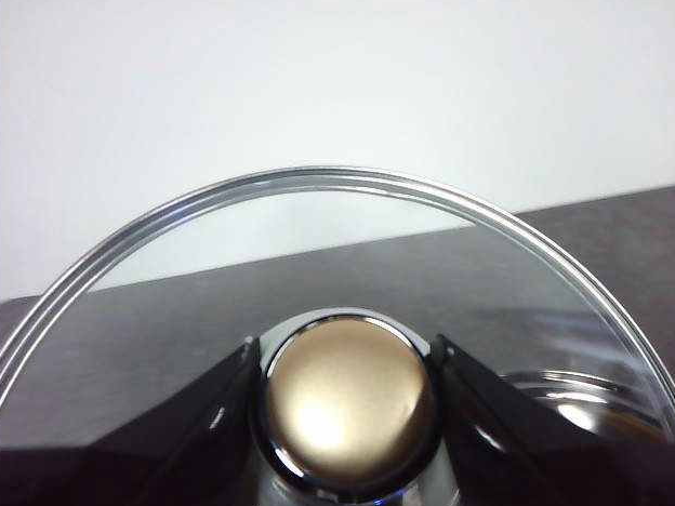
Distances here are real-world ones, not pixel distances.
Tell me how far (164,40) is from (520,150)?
551mm

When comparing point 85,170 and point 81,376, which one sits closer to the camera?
point 81,376

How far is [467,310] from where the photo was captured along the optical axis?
68.5cm

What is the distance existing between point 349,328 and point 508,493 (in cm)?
4.6

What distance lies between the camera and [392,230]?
84.5 cm

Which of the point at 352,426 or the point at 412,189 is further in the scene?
the point at 412,189

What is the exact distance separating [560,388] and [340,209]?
1.579 ft

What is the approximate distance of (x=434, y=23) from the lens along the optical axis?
68.0 cm

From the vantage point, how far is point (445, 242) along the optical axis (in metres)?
0.834

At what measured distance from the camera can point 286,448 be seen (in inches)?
3.95

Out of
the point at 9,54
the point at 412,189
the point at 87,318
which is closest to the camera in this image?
the point at 412,189

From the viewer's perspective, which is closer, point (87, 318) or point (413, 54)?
point (413, 54)

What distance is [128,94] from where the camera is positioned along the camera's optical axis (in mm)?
678

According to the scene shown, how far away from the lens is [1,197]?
2.388 feet

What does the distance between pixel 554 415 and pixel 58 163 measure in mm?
778

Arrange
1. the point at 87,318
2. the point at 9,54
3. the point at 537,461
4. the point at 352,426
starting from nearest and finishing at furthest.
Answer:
the point at 537,461 < the point at 352,426 < the point at 9,54 < the point at 87,318

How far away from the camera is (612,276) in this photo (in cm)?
70.6

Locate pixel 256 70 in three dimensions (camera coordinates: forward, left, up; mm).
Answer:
(681, 111, 251)

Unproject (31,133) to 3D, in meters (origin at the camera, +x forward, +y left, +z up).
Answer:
(0.688, 0.421, 0.165)

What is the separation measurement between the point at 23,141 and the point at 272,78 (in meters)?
0.355

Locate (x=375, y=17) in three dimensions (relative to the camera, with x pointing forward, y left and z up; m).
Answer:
(0.669, -0.052, 0.319)

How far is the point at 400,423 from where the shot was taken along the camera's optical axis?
102 millimetres

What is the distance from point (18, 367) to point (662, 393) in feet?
0.717
